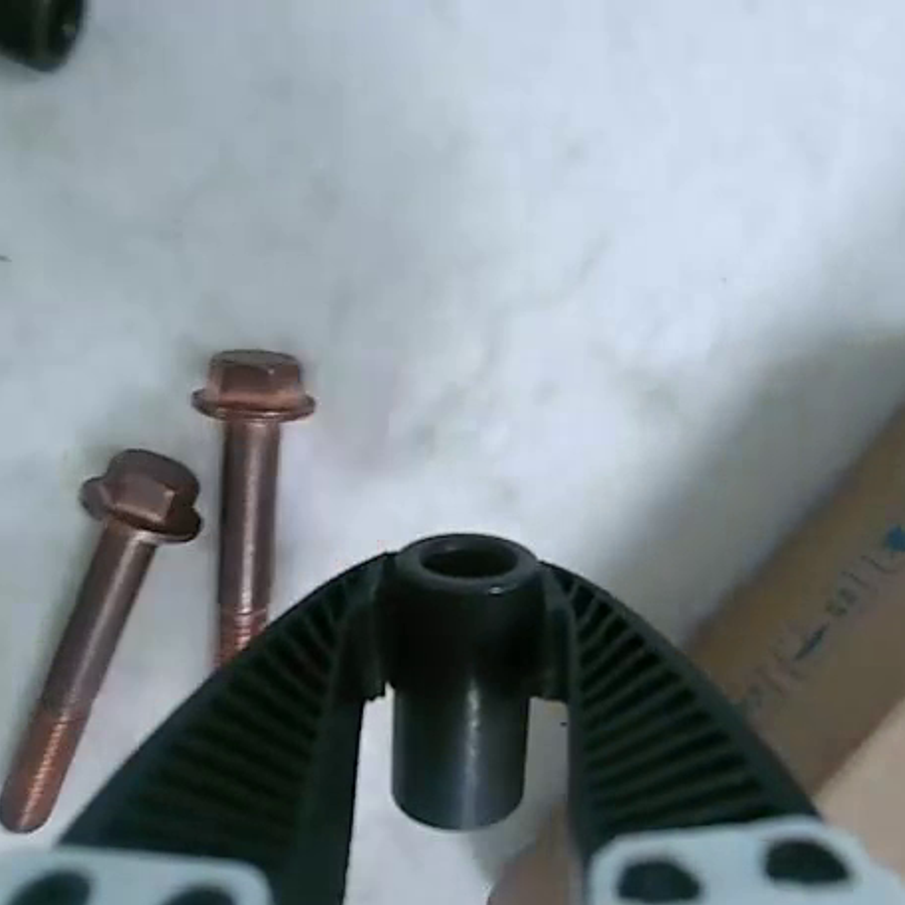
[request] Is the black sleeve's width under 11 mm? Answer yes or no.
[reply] No
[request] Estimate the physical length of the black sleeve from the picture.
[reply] 41 mm
